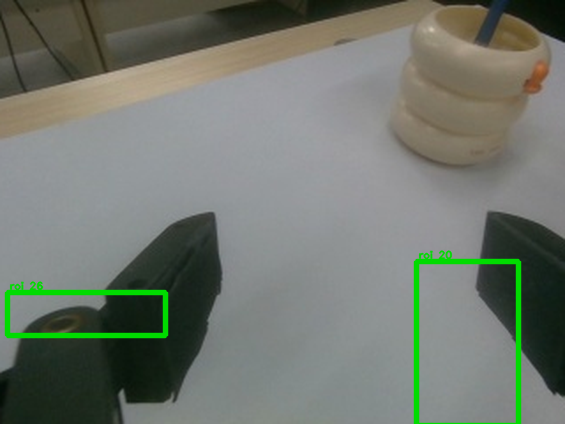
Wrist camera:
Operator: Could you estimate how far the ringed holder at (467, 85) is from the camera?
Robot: about 25.7 cm
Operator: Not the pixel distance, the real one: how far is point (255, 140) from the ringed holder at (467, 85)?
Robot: about 16.7 cm
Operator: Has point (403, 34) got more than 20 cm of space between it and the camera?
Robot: yes
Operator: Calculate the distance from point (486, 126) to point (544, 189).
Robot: about 8.1 cm
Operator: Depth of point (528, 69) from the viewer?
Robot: about 24.4 cm
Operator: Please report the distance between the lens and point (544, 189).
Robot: about 29.7 cm
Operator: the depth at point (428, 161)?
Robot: about 31.3 cm
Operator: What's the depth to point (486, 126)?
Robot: about 27.5 cm
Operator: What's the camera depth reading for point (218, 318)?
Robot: about 21.5 cm
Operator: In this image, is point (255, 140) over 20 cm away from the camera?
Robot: yes
